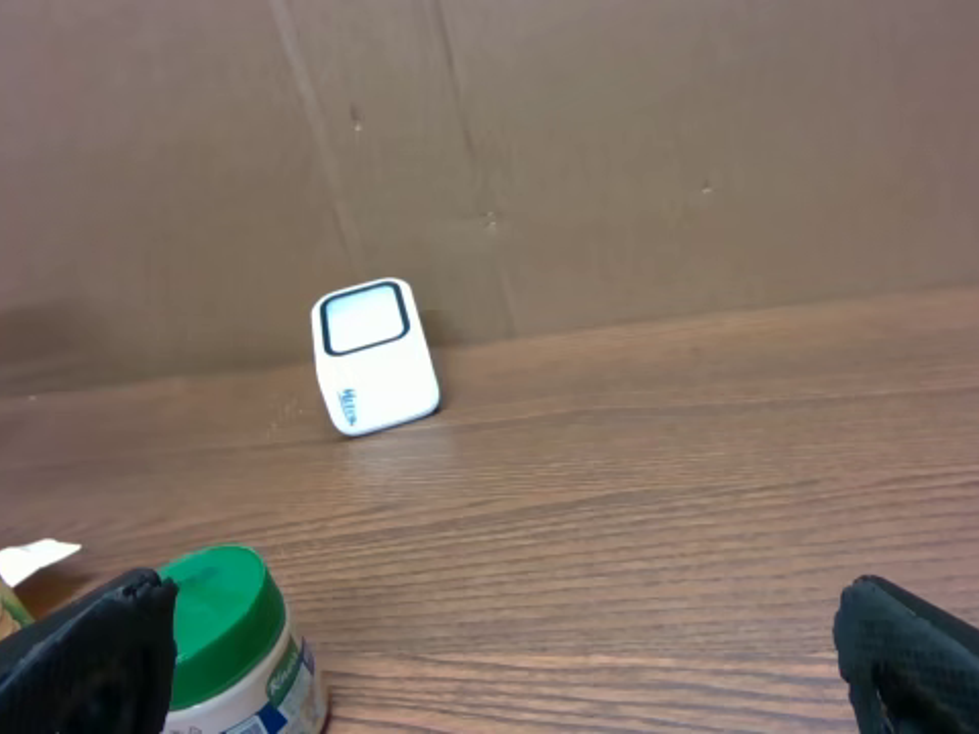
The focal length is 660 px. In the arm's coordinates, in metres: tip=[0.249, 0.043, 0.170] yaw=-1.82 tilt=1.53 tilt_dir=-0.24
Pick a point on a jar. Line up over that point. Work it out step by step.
Jar: at (249, 682)
Spot straight below the gripper: below the picture
Offset right in the picture ≈ -0.135 m
Offset up in the picture ≈ 0.104 m
Picture right, in the arm's axes = (cos(yaw), sin(yaw)) = (cos(-1.82), sin(-1.82)) = (-0.247, -0.969)
Picture up, in the arm's axes = (-sin(yaw), cos(yaw)) = (0.969, -0.247)
Move = offset right × picture right + offset up × picture up = -0.135 × (-0.247, -0.969) + 0.104 × (0.969, -0.247) = (0.134, 0.105) m
New position = tip + move = (0.249, 0.043) + (0.134, 0.105) = (0.383, 0.148) m
Distance to move = √(0.134² + 0.105²) = 0.170 m
Lined up before moving (within 0.02 m)? 0.170 ≥ 0.02, so no
